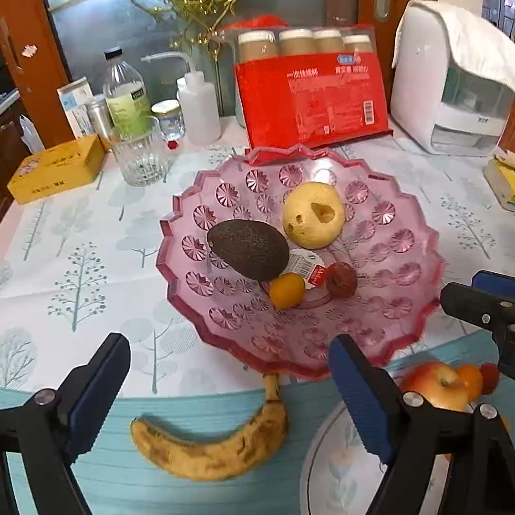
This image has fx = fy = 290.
teleop here, will the avocado at <252, 248> fit between the pads at 30 mm open?
A: No B: Yes
A: No
How far into the scene is the avocado at <252, 248>, counting from the camera?
A: 271 mm B: 398 mm
A: 271 mm
Length of the straight line joining the banana at <257, 439> and the avocado at <252, 248>?
A: 56 mm B: 32 mm C: 97 mm D: 167 mm
D: 167 mm
